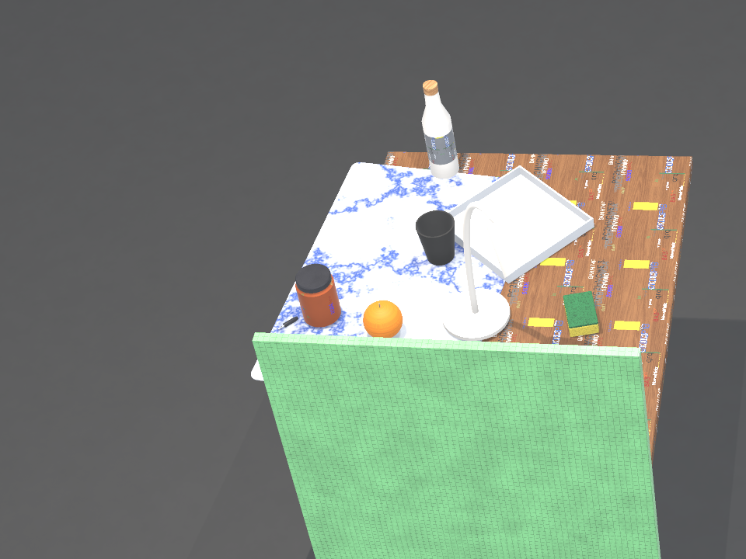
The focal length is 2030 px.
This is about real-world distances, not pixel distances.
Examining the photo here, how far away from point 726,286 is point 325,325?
123.2cm

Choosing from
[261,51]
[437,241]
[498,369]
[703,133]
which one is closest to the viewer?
[498,369]

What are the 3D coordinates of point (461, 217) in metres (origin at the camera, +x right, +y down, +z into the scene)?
(0.180, -0.126, 4.126)

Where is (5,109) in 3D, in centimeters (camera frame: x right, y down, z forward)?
(-103.4, -47.9, 569.3)

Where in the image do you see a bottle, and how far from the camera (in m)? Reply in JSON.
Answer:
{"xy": [438, 134], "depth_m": 4.136}

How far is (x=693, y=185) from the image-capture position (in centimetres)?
503.3

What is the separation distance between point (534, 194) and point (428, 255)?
27.6 centimetres

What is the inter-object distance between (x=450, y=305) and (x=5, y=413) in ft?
4.62

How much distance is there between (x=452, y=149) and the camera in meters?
4.18

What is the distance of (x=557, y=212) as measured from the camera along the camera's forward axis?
4.09 metres

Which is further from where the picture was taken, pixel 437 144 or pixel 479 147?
pixel 479 147

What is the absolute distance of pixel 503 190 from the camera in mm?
4163

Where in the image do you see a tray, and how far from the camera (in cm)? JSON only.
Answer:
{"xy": [525, 209], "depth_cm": 411.3}

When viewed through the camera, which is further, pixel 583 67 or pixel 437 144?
pixel 583 67

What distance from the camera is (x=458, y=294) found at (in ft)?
12.96

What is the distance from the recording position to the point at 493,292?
12.925 feet

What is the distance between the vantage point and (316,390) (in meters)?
3.54

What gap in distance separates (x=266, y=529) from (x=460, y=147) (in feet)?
4.23

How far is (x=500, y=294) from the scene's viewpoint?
393.9cm
